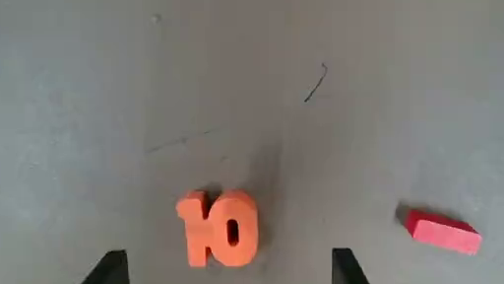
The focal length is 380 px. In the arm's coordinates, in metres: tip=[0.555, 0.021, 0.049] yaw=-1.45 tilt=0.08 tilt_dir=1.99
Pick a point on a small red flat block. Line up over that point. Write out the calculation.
Small red flat block: pixel (443, 233)
Spot straight below the gripper: (242, 223)
Gap right in the picture ≈ 0.097 m
Gap up in the picture ≈ -0.003 m
Picture right, in the arm's axes = (cos(yaw), sin(yaw)) = (cos(-1.45), sin(-1.45)) = (0.121, -0.993)
Picture up, in the arm's axes = (-sin(yaw), cos(yaw)) = (0.993, 0.121)
Move = gap right × picture right + gap up × picture up = 0.097 × (0.121, -0.993) + (-0.003) × (0.993, 0.121) = (0.009, -0.097) m
Goal = tip + move = (0.555, 0.021) + (0.009, -0.097) = (0.564, -0.076) m
Distance to move = √(0.009² + (-0.097)²) = 0.097 m
Lined up before the move (within 0.02 m)? 0.097 ≥ 0.02, so no
